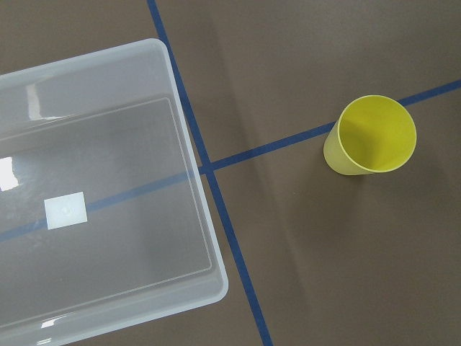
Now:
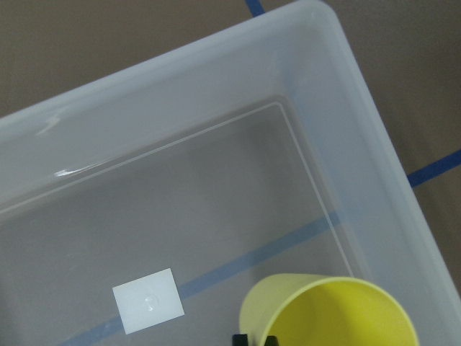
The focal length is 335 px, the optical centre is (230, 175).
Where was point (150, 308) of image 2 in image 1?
[66, 215]
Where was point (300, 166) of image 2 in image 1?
[175, 138]
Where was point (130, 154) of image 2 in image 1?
[69, 118]
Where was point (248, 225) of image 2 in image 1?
[137, 171]
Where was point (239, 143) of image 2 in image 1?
[139, 120]
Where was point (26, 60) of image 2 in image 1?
[13, 52]
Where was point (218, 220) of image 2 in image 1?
[118, 166]
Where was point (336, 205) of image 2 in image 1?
[193, 165]
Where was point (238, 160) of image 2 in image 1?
[137, 130]
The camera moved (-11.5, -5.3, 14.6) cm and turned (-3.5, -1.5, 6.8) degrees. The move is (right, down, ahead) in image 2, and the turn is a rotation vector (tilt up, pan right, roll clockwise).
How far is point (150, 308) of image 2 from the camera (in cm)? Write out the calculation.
In image 1: (66, 215)
Lens distortion: small
With the camera's turn undone = (66, 215) rotated by (3.5, 1.5, -6.8) degrees = (82, 212)
Parallax in y = 212 − 308 = -96 px
Pixels from centre = 212 − 175 = 37 px
Depth = (focal length × move down − pixels from centre × move ahead) / parallax = (335 × (-5.3) − 37 × 14.6) / (-96) = (-1775.5 − 540.2) / (-96) = -2315.7 / (-96) = 24.1 cm
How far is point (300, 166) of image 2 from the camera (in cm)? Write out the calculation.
In image 1: (175, 138)
Lens distortion: small
With the camera's turn undone = (175, 138) rotated by (3.5, 1.5, -6.8) degrees = (178, 124)
Parallax in x = 178 − 300 = -122 px
Pixels from centre = 178 − 230 = -52 px
Depth = (focal length × move right − pixels from centre × move ahead) / parallax = (335 × (-11.5) − (-52) × 14.6) / (-122) = (-3852.5 − (-759.2)) / (-122) = -3093.3 / (-122) = 25.4 cm
